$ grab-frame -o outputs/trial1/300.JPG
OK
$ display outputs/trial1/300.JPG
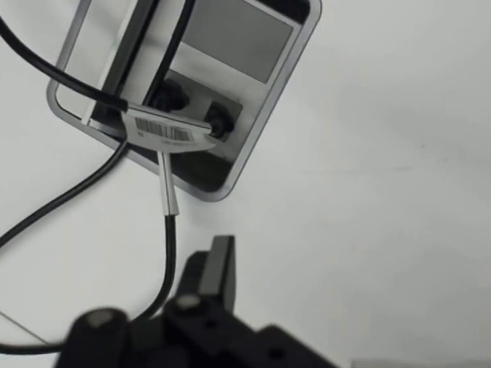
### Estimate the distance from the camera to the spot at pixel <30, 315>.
408 millimetres

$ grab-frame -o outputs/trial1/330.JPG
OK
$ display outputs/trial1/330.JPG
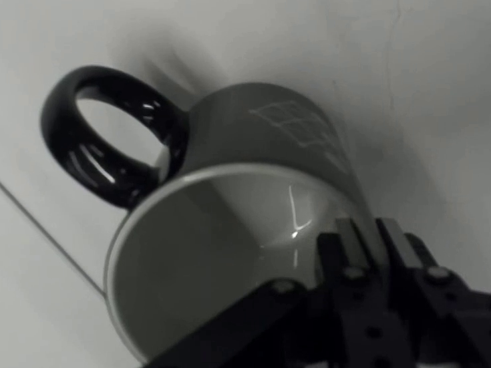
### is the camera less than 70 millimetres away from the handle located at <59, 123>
no

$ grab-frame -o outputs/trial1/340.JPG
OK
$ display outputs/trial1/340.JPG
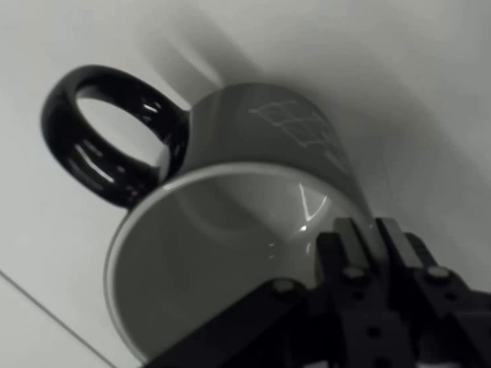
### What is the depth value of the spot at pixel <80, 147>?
150 millimetres

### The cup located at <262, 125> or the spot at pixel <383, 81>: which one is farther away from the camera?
the spot at pixel <383, 81>

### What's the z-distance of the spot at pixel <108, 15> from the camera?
234 millimetres

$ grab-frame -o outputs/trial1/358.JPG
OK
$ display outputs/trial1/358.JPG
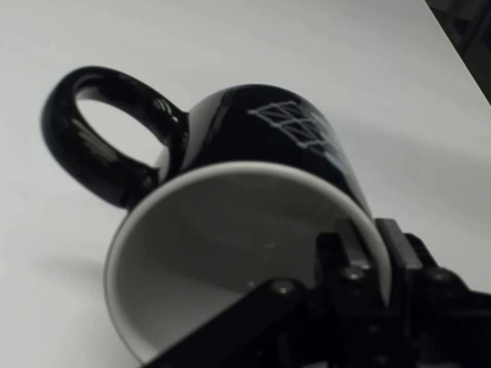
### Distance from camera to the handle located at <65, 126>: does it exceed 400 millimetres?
no

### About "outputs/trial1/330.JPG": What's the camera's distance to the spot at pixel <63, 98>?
158 millimetres

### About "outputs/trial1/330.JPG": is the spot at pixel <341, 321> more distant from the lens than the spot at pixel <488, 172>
no

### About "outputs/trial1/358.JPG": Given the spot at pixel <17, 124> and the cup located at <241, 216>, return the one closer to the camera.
the cup located at <241, 216>

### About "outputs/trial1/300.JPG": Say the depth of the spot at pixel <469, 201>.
306 millimetres

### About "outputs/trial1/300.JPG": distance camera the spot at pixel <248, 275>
353 millimetres

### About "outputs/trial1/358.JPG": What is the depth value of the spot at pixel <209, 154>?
147 millimetres

